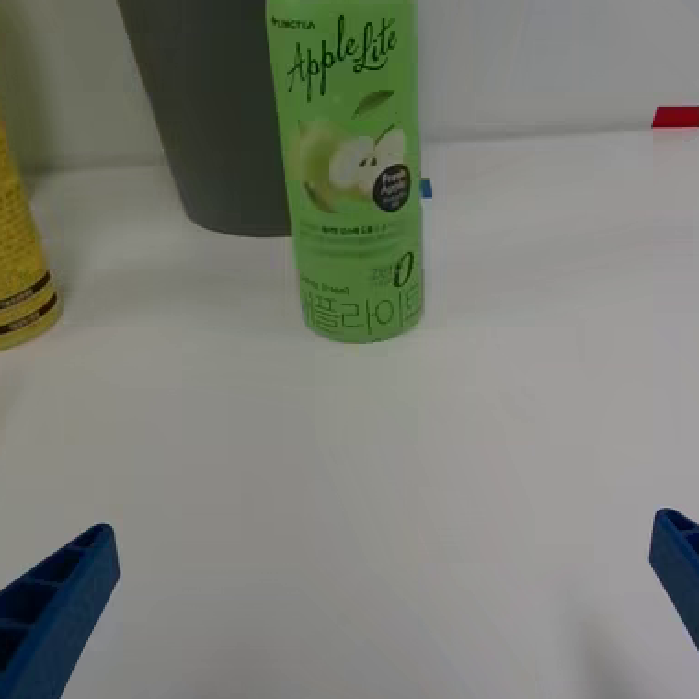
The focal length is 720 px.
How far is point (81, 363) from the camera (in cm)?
35.4
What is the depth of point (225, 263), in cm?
44.1
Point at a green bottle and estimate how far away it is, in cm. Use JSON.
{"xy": [343, 22], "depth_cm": 27.6}
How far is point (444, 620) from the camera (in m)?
0.222
